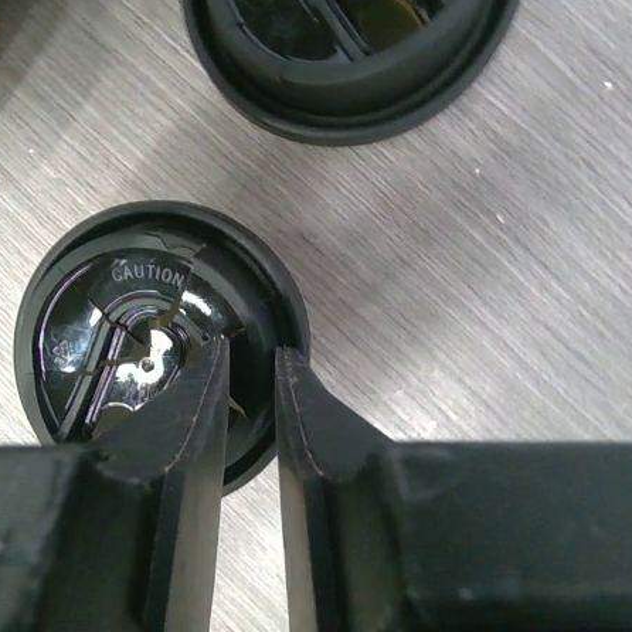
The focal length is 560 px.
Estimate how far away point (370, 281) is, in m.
0.238
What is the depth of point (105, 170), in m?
0.254
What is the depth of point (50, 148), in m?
0.258
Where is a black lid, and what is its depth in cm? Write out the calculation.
Location: (335, 47)
Opposite edges: (196, 48), (493, 48)
Size in the image = 493 - 196 = 297 px
Physical size ~ 7.6 cm
Distance = focal length * physical size / size in the image = 560 * 7.6 / 297 = 14.3 cm
